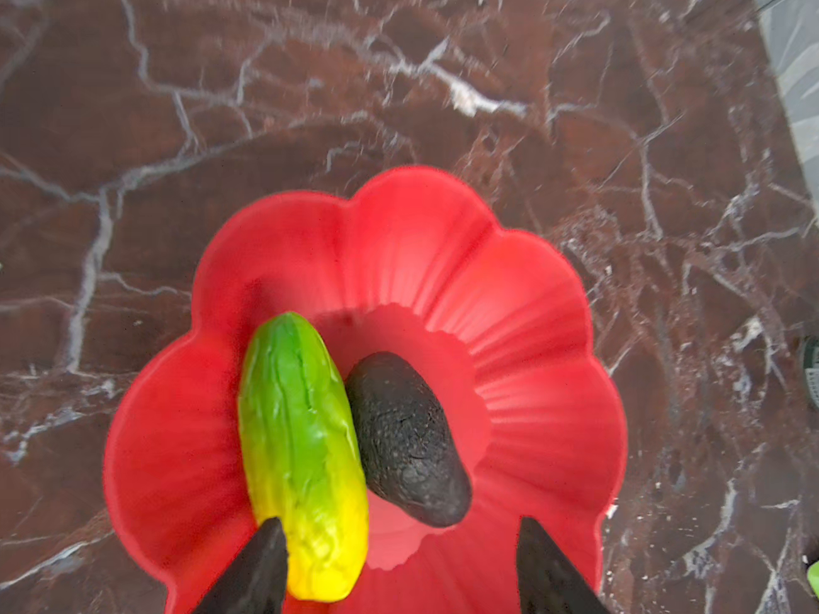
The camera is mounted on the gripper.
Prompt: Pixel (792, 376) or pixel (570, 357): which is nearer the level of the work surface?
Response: Pixel (792, 376)

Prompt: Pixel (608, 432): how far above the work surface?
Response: About 4.7cm

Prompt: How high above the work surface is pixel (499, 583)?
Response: About 2.5cm

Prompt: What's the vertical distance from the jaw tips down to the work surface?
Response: About 14.5cm

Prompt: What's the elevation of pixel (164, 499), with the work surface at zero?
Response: About 4.1cm

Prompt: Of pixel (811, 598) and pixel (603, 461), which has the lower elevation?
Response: Pixel (811, 598)

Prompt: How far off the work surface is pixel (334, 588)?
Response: About 4.4cm

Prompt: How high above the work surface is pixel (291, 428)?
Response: About 4.8cm

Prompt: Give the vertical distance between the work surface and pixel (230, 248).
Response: About 5.0cm

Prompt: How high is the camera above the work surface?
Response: About 23.8cm

